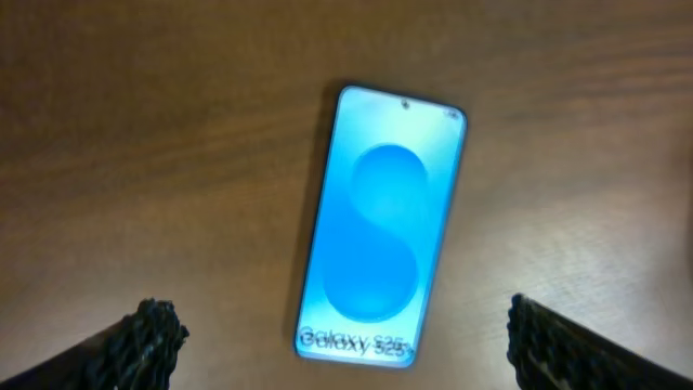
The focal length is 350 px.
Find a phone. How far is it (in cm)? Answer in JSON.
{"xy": [397, 133], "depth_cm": 19.9}
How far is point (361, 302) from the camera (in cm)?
20.5
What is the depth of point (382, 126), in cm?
19.8
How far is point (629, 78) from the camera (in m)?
0.222
